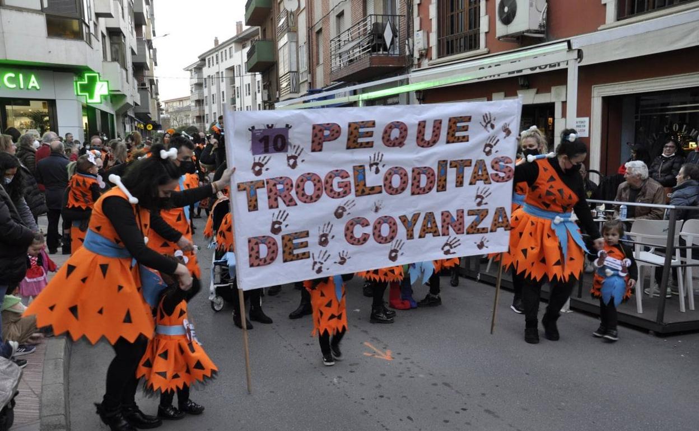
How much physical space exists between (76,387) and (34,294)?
1.53 m

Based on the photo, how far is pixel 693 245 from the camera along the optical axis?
620 centimetres

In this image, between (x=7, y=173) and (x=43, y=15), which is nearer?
(x=7, y=173)

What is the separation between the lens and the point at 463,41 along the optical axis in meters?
14.7

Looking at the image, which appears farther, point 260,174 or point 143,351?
point 260,174

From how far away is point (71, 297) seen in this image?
3.28 meters

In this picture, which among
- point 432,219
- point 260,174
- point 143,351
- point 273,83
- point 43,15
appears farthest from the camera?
point 273,83

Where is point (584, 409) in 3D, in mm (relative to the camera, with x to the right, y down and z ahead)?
(1642, 1357, 3857)

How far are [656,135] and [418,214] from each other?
769cm

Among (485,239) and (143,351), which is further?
(485,239)

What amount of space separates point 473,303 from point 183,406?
12.7 feet

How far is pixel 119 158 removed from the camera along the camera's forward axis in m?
7.84

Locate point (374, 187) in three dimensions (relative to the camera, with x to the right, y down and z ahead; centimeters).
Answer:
(21, -23, 454)

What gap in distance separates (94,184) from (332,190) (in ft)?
14.4

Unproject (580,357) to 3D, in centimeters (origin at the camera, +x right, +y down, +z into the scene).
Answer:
(203, 125, 484)

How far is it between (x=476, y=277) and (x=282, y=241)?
14.0 ft

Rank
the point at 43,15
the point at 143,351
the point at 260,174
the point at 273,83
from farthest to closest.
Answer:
the point at 273,83
the point at 43,15
the point at 260,174
the point at 143,351

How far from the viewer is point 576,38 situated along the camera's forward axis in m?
8.79

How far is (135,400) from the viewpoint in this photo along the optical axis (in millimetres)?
4137

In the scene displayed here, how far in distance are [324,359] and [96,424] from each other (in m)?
1.82

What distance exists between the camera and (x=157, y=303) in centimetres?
366

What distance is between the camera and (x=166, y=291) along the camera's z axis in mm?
3641

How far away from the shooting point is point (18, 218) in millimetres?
4480
